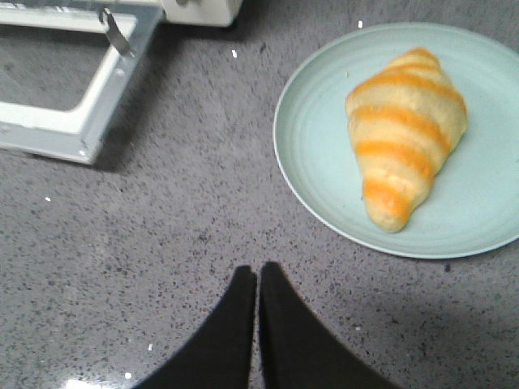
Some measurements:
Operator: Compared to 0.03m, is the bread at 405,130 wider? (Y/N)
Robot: Y.
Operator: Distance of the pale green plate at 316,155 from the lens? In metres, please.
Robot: 0.307m.
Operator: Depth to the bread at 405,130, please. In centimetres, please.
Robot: 25.9cm.
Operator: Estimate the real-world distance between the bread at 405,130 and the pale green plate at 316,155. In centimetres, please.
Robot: 7.1cm.
